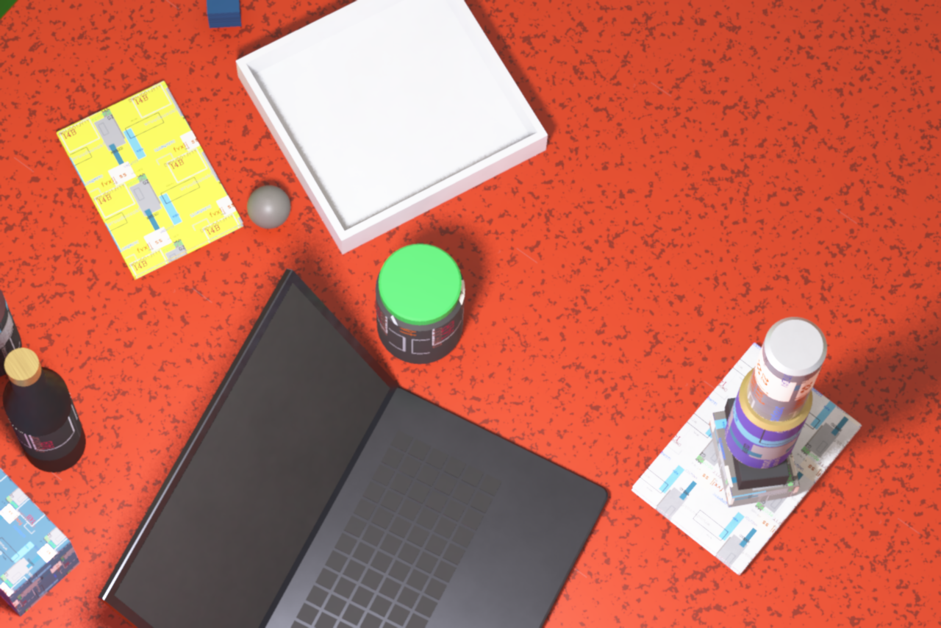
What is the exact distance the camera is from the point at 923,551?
2546 millimetres

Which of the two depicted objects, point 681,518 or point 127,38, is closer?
point 681,518

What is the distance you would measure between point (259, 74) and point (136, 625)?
625 millimetres

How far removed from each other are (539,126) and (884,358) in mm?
408

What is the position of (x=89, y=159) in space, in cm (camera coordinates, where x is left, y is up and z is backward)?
(37.8, 15.4, -265.7)

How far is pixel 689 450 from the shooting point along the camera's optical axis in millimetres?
2564

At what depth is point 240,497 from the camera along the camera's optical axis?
2.429 m

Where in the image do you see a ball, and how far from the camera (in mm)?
[268,207], 2609 mm

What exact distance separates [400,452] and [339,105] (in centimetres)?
37.2

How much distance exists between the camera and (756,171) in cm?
267.8

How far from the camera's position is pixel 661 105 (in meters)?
2.701

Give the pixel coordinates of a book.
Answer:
(149, 179)

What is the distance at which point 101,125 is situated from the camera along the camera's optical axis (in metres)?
2.670

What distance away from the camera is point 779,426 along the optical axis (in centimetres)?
237.7

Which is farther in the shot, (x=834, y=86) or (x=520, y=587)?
(x=834, y=86)

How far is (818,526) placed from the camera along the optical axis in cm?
255.3

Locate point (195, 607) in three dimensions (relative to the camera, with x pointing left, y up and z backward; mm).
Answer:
(247, -264, -2412)

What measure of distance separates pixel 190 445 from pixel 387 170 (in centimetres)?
43.0

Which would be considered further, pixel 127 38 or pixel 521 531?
pixel 127 38
